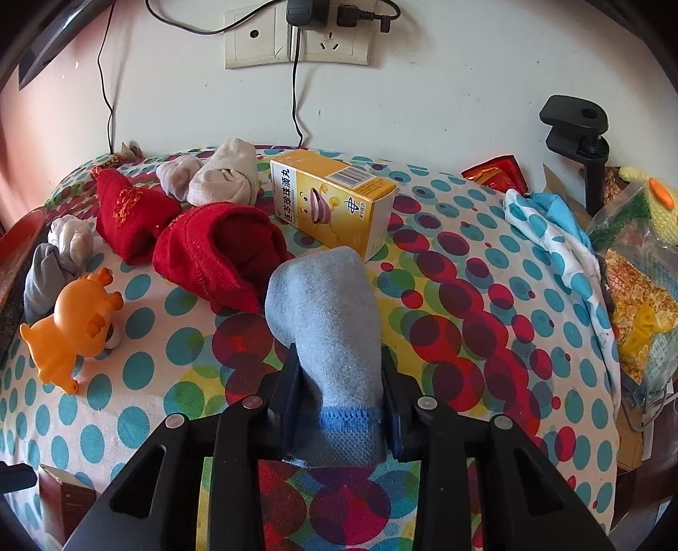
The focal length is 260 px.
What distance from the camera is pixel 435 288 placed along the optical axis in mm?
161

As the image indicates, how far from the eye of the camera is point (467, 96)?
0.200m

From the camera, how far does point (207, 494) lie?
0.079 m

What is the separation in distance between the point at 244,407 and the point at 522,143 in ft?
1.179

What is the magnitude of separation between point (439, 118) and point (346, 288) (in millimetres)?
252

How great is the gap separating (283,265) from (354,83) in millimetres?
237

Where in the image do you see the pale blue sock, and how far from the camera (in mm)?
(326, 321), 94 mm

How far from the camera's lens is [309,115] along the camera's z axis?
0.256 m

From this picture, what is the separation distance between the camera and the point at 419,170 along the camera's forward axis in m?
0.269

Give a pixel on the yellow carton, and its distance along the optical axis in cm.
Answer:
(333, 203), 15.1 cm

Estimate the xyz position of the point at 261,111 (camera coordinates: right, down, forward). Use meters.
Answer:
(-0.093, -0.217, 0.256)

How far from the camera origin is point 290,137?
28.3cm

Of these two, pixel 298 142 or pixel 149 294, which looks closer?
pixel 149 294

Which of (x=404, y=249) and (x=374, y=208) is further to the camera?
(x=404, y=249)

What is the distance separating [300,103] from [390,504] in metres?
0.354

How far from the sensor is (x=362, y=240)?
155 mm

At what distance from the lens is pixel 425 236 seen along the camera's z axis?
0.194m

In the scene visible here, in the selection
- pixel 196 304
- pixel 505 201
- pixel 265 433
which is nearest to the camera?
pixel 265 433

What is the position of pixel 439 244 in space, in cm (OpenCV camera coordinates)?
(7.9, -3.4, 18.9)

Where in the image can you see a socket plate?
[316, 54]
